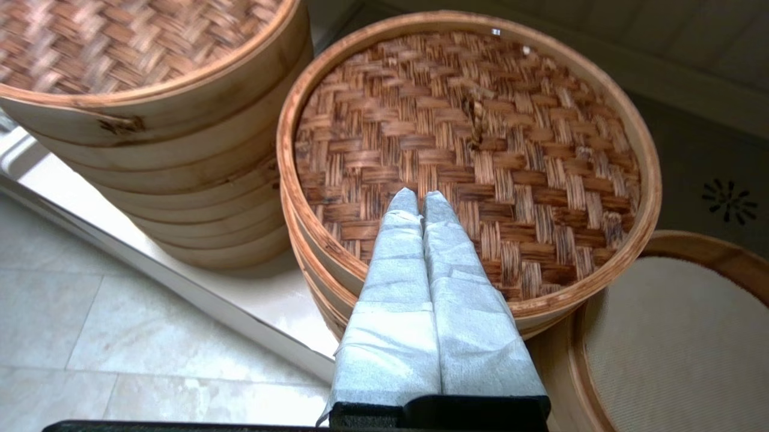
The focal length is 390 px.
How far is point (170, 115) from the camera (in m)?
0.277
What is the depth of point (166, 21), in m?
0.307
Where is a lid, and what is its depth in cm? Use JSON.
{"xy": [480, 150], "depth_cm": 27.4}
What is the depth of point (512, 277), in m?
0.235
